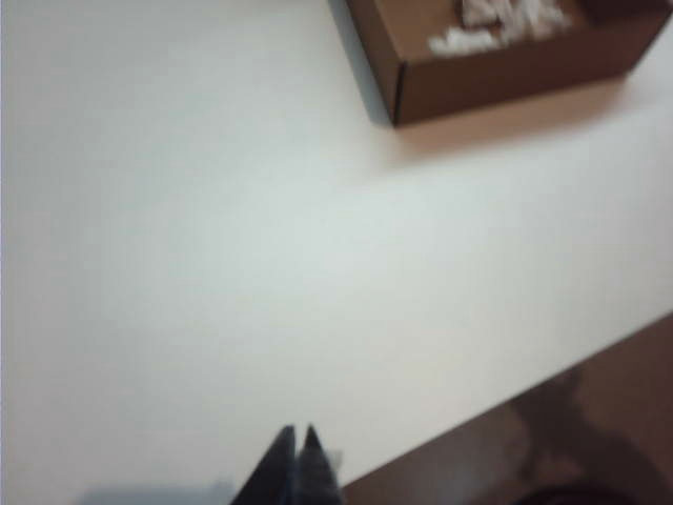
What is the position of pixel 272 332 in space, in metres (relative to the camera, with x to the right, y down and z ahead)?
(-0.046, 0.051, 0.305)

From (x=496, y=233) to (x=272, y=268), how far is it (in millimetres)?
158

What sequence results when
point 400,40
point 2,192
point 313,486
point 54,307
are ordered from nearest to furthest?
point 313,486 → point 54,307 → point 2,192 → point 400,40

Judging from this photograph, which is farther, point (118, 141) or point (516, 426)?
point (118, 141)

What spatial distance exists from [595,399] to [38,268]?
0.387m

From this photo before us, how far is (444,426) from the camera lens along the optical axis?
28.1 cm

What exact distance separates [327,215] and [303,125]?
81 mm

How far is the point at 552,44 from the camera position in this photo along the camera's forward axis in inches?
13.09

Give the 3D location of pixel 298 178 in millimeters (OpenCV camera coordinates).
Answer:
(-35, -56, 351)

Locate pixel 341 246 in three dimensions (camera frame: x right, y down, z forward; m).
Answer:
(-0.003, -0.005, 0.330)

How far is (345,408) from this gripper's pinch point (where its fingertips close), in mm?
199

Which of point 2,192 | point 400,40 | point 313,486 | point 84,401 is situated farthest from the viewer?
point 400,40

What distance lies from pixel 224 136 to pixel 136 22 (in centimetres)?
14.5

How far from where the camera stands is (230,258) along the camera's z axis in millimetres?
325

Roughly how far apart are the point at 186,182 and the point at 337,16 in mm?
200

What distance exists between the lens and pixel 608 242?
33.3 cm

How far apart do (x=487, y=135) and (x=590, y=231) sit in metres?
0.104

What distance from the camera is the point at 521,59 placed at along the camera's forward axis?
0.339 metres

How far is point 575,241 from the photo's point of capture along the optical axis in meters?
0.333

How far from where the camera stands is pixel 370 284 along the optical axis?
0.319 metres

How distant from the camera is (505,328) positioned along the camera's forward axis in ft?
1.009

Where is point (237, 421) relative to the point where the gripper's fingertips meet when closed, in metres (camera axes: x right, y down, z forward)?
(-0.055, 0.061, 0.188)

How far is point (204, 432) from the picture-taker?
0.280 meters

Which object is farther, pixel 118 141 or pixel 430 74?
pixel 118 141

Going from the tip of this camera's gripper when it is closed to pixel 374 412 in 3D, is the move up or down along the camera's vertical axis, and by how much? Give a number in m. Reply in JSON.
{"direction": "down", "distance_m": 0.057}

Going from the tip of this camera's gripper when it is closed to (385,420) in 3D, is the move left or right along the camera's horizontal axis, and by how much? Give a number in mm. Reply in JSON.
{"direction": "right", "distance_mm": 33}

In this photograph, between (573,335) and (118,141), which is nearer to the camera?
(573,335)
